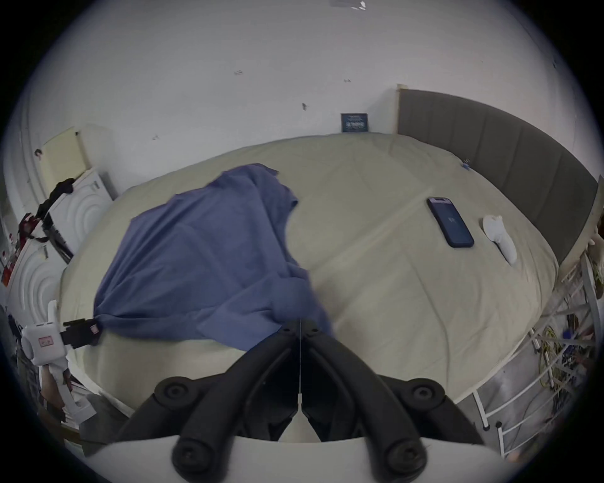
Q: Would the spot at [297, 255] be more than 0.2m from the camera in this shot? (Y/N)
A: Y.
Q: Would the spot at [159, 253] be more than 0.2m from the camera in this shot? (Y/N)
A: Y.
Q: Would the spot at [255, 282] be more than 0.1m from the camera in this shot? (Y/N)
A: Y.
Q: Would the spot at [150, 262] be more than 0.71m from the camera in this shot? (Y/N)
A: N.
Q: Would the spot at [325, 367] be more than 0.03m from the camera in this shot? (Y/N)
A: Y.
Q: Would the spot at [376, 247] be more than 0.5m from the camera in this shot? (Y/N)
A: N.
